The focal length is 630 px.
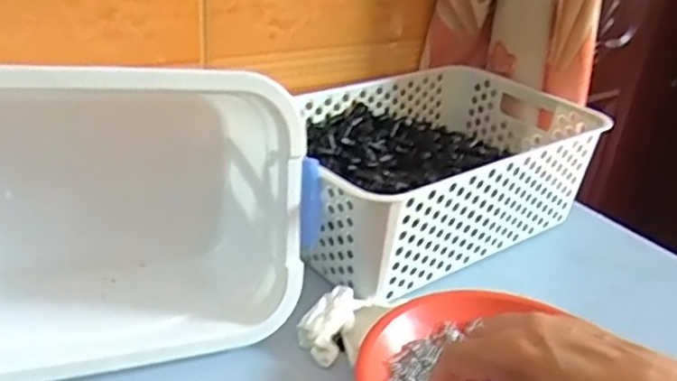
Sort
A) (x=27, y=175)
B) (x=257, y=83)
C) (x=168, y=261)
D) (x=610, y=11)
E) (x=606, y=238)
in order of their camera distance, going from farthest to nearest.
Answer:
(x=610, y=11) → (x=606, y=238) → (x=168, y=261) → (x=27, y=175) → (x=257, y=83)

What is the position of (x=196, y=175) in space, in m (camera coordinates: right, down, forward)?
(-0.116, -0.012, 0.515)

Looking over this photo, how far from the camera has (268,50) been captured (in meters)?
0.591

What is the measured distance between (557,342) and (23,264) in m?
0.388

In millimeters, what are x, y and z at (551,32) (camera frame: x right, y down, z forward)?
(220, -162, 652)

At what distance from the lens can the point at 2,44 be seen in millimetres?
460

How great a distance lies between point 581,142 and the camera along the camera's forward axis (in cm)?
57.0

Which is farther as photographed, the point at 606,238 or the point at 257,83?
the point at 606,238

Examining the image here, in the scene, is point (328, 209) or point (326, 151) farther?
point (326, 151)

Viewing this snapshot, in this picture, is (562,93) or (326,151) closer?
(326,151)

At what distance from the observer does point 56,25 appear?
48.0 cm

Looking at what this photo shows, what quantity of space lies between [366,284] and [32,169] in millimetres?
267

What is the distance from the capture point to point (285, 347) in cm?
46.5

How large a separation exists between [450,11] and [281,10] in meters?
0.189

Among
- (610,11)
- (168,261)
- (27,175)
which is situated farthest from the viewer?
(610,11)

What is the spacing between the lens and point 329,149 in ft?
1.908

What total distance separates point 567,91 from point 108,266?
1.561ft

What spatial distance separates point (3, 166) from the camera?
0.465 metres

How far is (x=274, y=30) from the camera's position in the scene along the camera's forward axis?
0.586 meters

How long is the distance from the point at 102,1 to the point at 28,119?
107 millimetres

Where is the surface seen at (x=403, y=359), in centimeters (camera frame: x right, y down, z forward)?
(4.6, 12.0, 44.7)

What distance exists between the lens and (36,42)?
47.6cm

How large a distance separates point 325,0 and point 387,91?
12.0 cm
